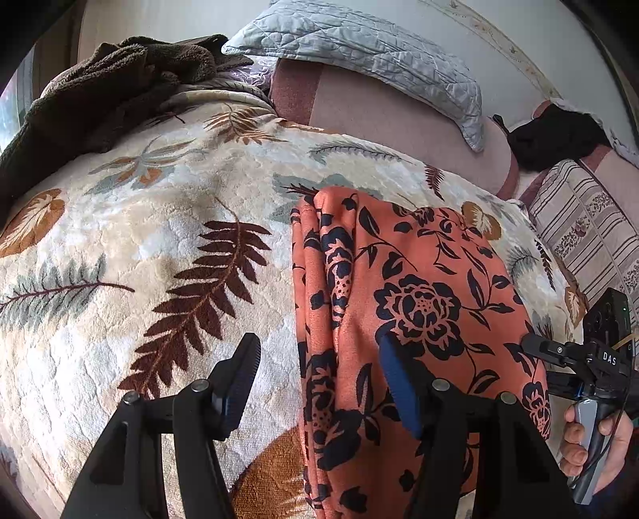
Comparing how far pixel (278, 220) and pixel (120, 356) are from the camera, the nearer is pixel (120, 356).
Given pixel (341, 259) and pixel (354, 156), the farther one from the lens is pixel (354, 156).
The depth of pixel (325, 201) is 17.8 cm.
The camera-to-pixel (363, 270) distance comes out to 15.6 cm.
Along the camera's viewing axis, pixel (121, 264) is 14.3 cm out.
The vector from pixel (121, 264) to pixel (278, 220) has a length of 15.2 cm.
